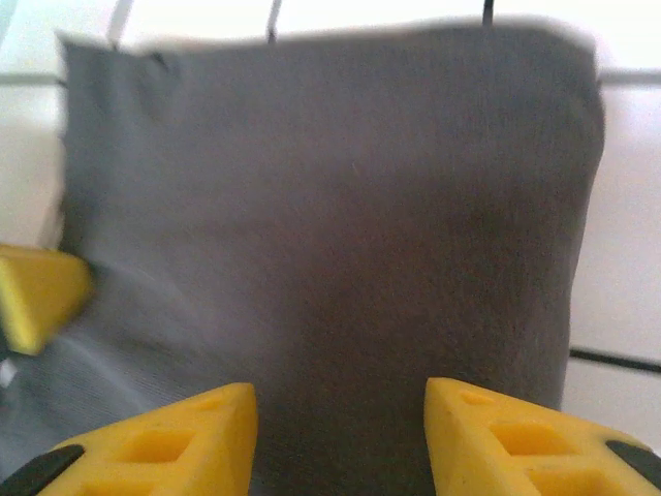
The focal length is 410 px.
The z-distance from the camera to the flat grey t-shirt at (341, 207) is 14 centimeters.
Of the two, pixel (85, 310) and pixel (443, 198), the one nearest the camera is pixel (443, 198).
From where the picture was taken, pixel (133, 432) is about 7 centimeters away.
